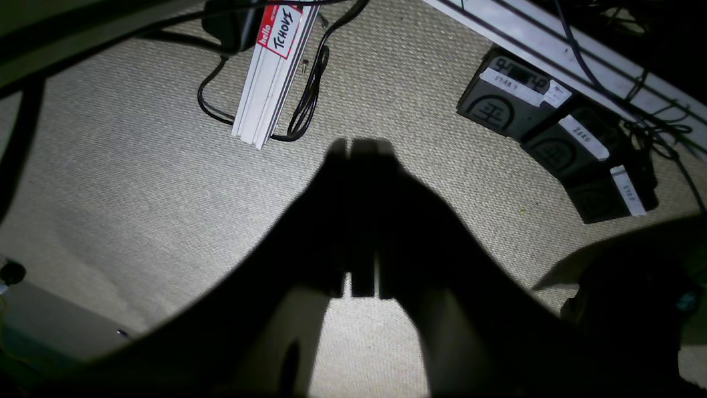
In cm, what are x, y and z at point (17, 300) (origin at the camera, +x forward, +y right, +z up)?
(136.7, -120.5, -36.5)

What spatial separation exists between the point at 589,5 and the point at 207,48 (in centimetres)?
55.6

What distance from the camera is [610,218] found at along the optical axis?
57.5cm

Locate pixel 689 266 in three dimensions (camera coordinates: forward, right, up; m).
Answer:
(0.640, 0.618, -0.123)

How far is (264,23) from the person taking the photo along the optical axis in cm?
49.6

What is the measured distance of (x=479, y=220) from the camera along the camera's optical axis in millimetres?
697

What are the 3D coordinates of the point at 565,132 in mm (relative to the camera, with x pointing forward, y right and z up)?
(509, 307, 96)

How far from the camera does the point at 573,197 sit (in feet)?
1.919

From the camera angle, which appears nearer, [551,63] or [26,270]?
[551,63]

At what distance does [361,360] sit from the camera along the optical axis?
3.463 ft

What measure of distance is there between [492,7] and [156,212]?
835 millimetres

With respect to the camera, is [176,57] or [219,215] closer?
[176,57]

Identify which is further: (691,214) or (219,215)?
(219,215)

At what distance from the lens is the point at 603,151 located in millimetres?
504

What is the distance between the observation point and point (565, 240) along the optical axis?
2.241 ft

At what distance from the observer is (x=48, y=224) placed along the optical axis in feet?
3.365

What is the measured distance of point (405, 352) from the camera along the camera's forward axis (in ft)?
3.248

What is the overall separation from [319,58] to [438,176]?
28.8cm

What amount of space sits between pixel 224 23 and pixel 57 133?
0.557 metres

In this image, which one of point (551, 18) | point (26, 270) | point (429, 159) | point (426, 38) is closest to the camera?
point (551, 18)

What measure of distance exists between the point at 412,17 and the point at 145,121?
556mm

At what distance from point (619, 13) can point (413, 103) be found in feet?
0.937

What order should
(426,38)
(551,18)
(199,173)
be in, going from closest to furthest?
(551,18), (426,38), (199,173)
